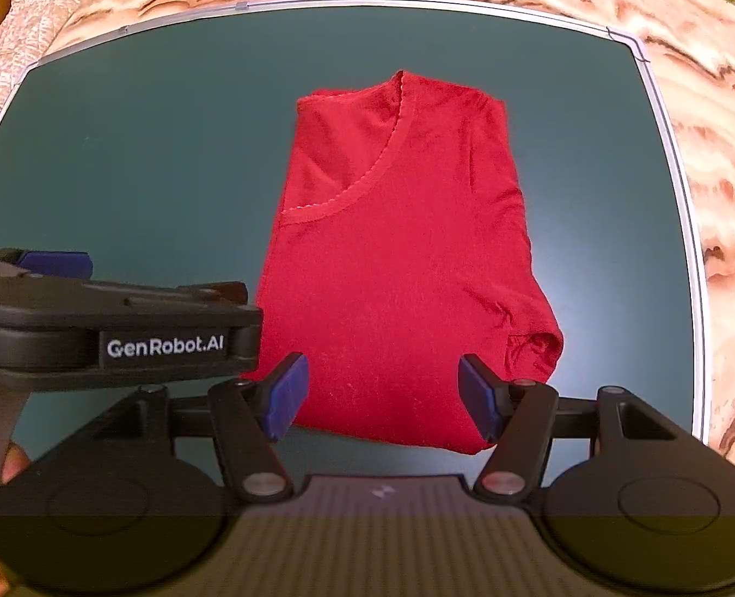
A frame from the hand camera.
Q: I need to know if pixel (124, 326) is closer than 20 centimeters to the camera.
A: yes
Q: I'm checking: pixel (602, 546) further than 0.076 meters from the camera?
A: no
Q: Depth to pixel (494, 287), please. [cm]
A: approximately 24.1 centimeters
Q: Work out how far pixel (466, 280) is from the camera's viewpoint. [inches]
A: approximately 9.6 inches
